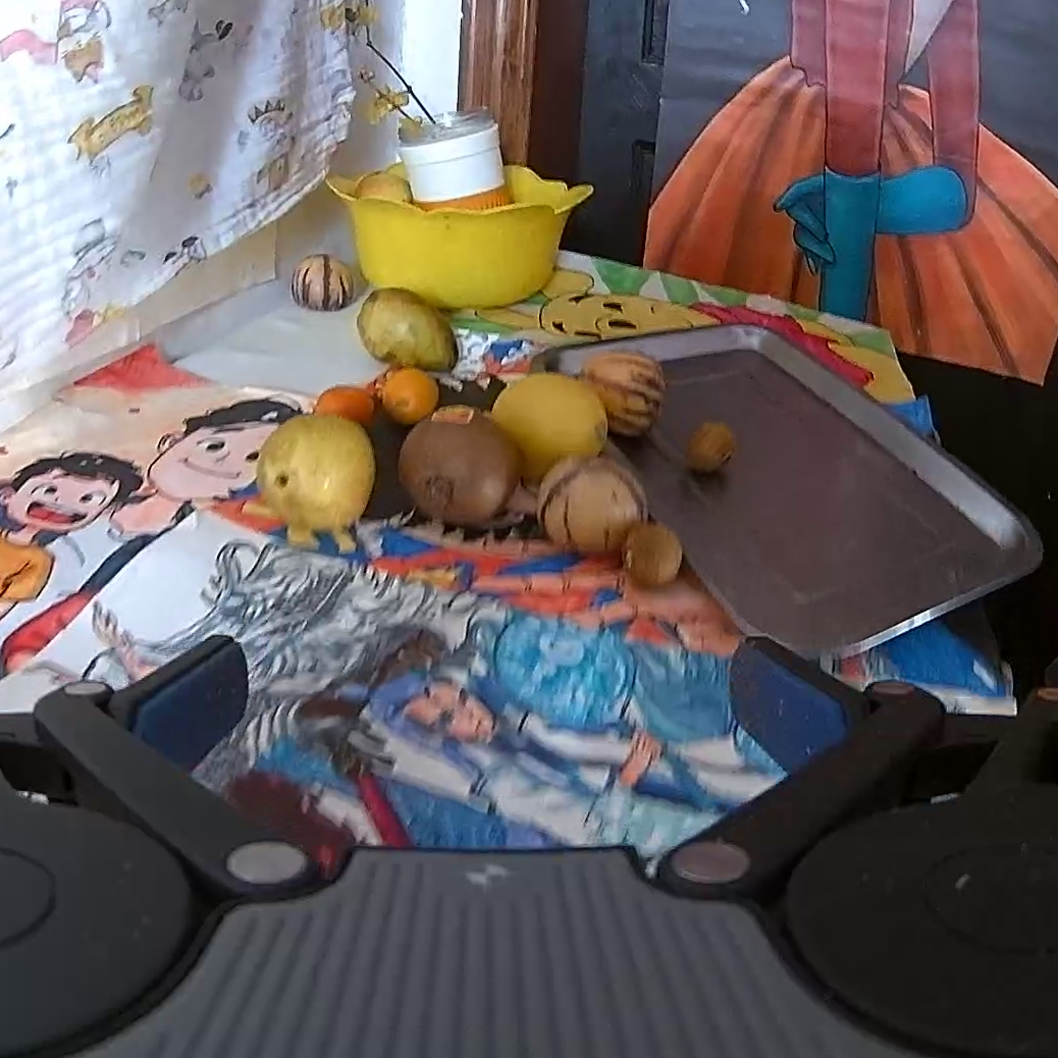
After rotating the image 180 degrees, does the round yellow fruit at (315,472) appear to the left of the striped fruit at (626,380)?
no
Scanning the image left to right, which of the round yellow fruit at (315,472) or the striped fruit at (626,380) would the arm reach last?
the striped fruit
